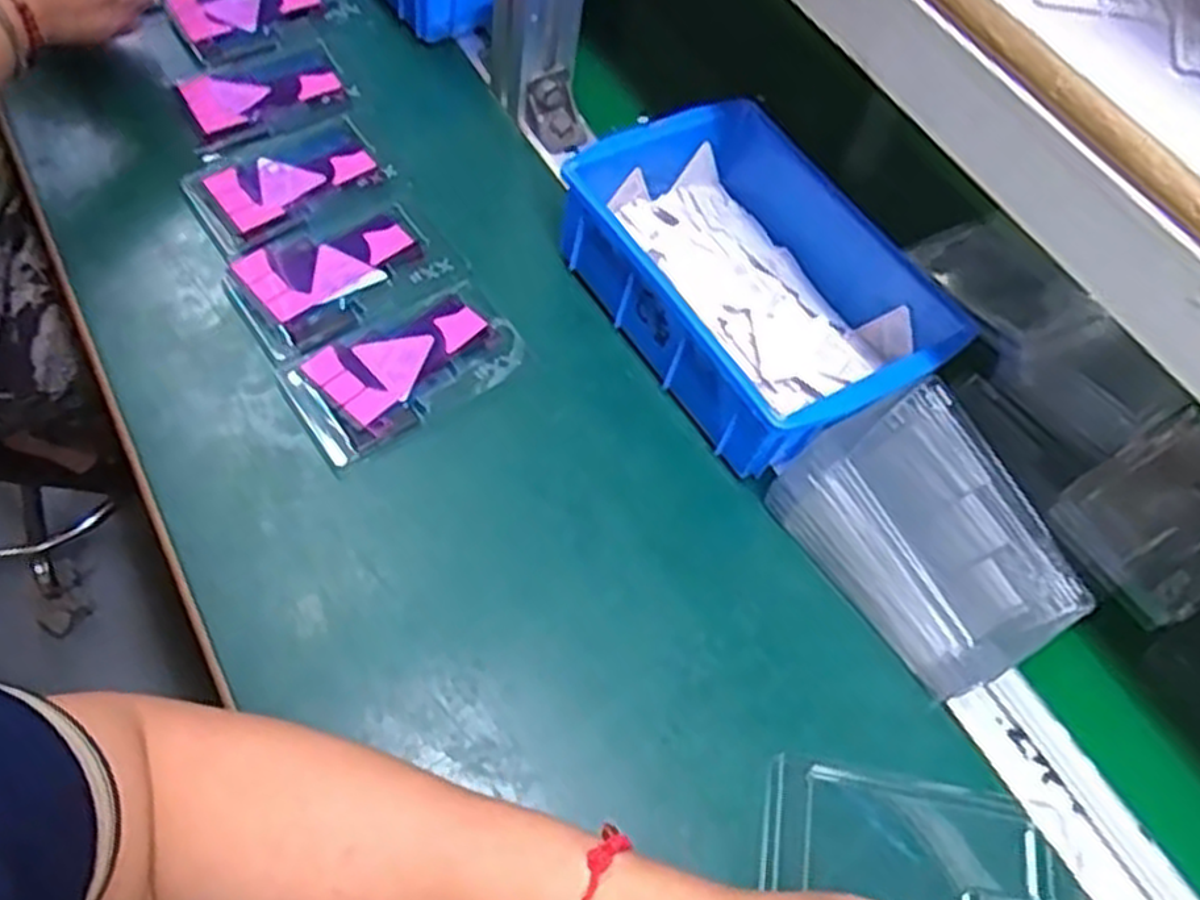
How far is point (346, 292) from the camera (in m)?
0.557
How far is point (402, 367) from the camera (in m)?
0.525
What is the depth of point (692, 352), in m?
0.502
